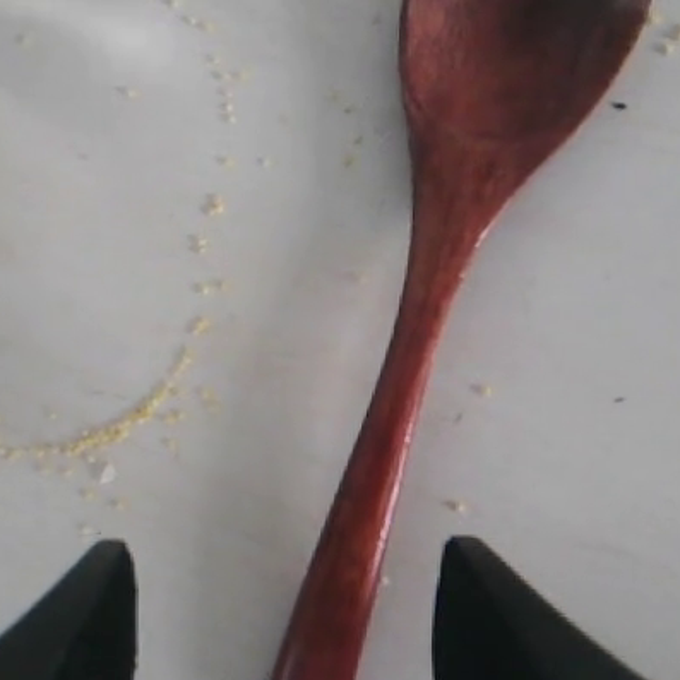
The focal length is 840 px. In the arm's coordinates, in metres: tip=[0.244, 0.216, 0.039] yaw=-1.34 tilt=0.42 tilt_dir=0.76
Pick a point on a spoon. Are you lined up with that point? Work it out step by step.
Spoon: at (501, 76)
Spot straight below the gripper: (328, 546)
Offset right in the image ~ 0.029 m
Offset up in the image ~ 0.088 m
Image right, in the arm's axes = (cos(yaw), sin(yaw)) = (cos(-1.34), sin(-1.34)) = (0.229, -0.973)
Image up, in the arm's axes = (-sin(yaw), cos(yaw)) = (0.973, 0.229)
Move = offset right * image right + offset up * image up = 0.029 * (0.229, -0.973) + 0.088 * (0.973, 0.229) = (0.092, -0.008) m
Target = tip + move = (0.244, 0.216) + (0.092, -0.008) = (0.336, 0.208) m
Distance to move = sqrt(0.092**2 + (-0.008)**2) = 0.092 m
Lined up (within 0.02 m)? 0.092 >= 0.02, so no
